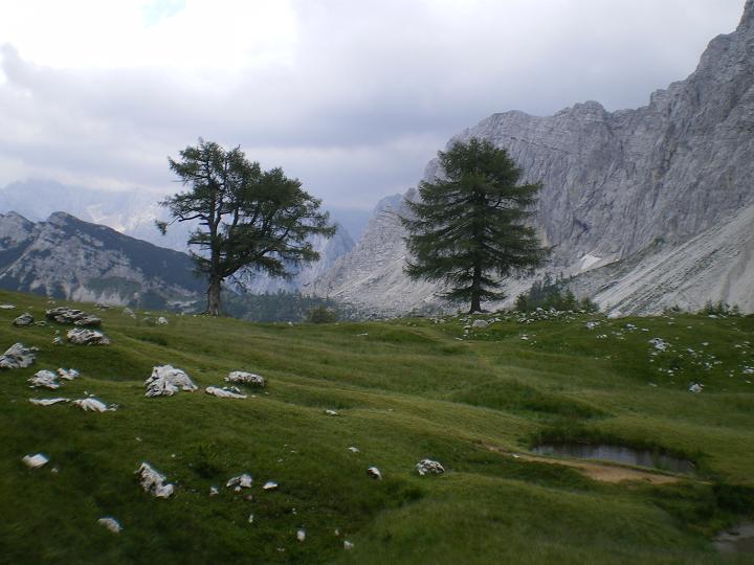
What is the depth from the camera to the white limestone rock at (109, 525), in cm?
920.0
